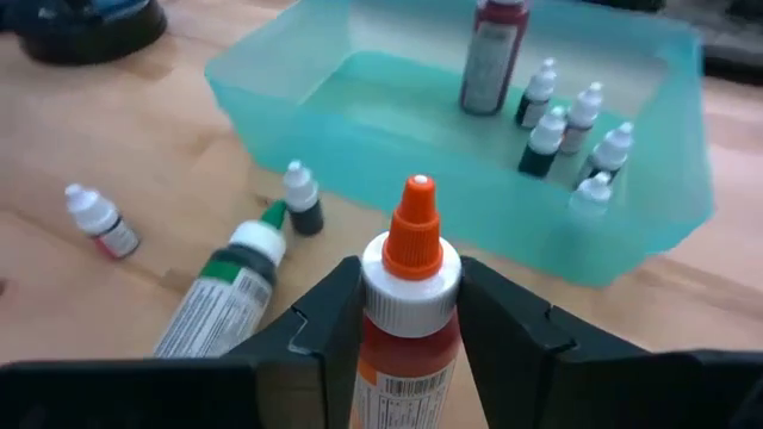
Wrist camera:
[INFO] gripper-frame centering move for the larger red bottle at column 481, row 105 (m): 0.063 right; 0.030 up
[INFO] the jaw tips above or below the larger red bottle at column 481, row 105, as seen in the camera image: below
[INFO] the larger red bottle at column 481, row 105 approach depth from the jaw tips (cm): 20.3
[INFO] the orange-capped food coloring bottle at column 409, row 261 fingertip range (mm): 17
